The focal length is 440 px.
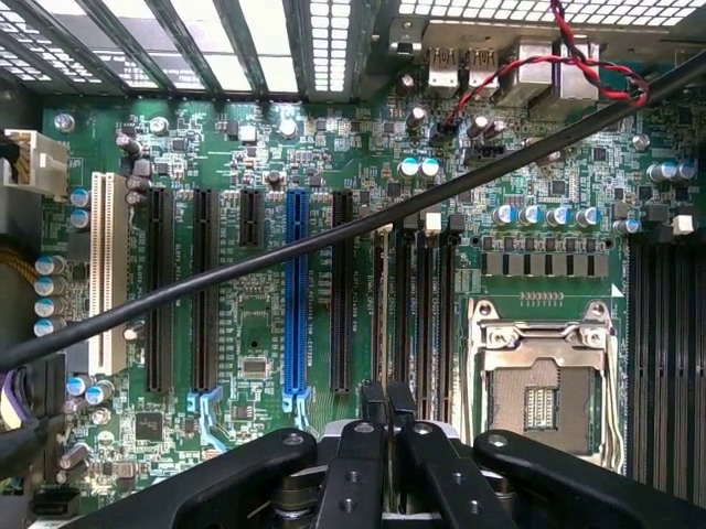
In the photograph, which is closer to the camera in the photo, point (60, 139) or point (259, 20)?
point (259, 20)

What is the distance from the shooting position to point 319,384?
0.661 feet

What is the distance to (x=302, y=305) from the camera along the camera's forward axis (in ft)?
0.646

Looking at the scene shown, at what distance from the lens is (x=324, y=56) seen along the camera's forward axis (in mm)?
158

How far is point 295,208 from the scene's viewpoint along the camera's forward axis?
192 millimetres

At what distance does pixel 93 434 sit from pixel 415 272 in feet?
0.540

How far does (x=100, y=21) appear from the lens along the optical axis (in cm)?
13.9

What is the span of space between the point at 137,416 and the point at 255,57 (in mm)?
163

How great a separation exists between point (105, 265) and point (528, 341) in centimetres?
19.2

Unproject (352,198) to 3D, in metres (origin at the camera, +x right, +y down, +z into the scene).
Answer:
(0.000, -0.032, 0.196)

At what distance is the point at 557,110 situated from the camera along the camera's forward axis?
0.193 meters

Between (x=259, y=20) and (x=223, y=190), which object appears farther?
(x=223, y=190)

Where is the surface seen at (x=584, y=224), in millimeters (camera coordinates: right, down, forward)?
(110, -21, 204)

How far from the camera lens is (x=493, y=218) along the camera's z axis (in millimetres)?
205

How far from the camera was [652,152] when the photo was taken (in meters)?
0.211

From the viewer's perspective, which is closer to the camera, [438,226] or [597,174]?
[438,226]

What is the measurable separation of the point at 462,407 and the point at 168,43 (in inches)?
7.63
